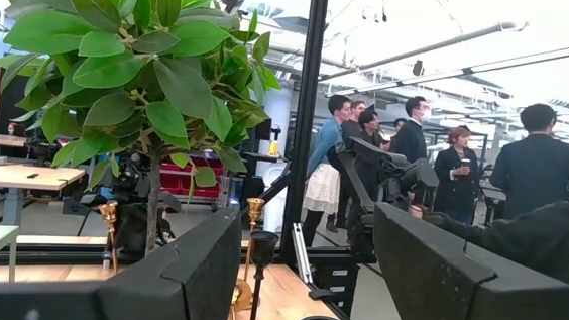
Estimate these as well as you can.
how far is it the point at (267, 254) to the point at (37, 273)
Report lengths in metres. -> The distance is about 0.535 metres.
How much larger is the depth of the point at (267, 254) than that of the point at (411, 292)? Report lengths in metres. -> Something like 0.235 metres.
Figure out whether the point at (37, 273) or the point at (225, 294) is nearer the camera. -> That's the point at (225, 294).
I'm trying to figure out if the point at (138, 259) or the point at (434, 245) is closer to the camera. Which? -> The point at (434, 245) is nearer.
